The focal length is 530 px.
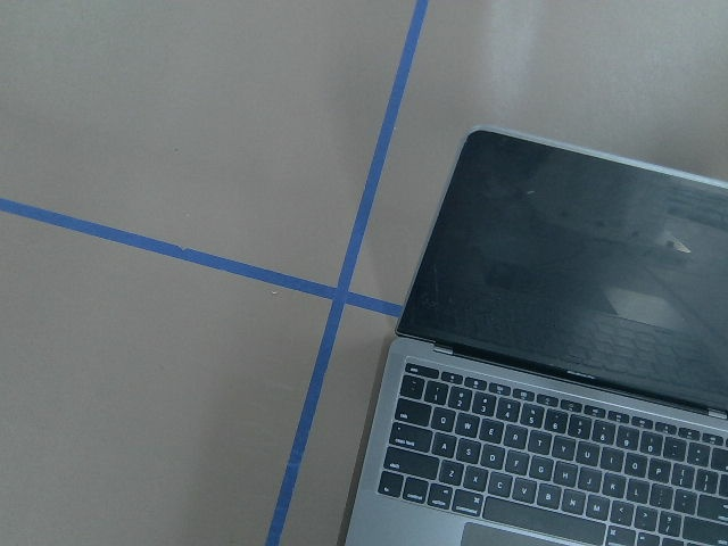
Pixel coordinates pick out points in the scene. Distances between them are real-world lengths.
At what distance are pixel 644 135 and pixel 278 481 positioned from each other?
1.368 ft

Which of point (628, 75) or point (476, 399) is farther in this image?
point (628, 75)

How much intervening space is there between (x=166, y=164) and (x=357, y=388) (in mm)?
243

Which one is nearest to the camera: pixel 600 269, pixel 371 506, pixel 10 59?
pixel 600 269

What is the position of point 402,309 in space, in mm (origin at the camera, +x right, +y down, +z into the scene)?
(28, 26, 393)

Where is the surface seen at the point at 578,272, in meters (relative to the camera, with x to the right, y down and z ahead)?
(0.131, -0.002, 0.323)

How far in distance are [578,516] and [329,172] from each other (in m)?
0.34

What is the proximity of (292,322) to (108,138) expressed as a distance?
0.22 m

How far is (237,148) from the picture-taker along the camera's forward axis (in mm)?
442

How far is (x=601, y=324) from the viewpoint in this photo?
0.36 m

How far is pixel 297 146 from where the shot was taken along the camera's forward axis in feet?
1.45

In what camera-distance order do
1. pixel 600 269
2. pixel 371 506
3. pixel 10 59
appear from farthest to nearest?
pixel 10 59, pixel 371 506, pixel 600 269

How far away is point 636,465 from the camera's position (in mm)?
410

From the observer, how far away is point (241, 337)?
42.4 centimetres

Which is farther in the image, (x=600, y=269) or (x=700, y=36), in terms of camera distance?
(x=700, y=36)

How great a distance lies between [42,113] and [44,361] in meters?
0.21

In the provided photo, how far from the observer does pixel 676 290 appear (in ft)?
1.05

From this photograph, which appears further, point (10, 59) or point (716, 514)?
point (10, 59)

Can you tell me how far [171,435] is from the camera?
0.41 m

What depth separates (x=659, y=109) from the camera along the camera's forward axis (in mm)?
453

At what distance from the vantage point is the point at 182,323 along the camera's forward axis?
0.42 m

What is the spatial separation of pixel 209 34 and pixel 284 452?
0.35 metres

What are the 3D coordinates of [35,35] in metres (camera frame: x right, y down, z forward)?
(-0.281, -0.205, 0.449)
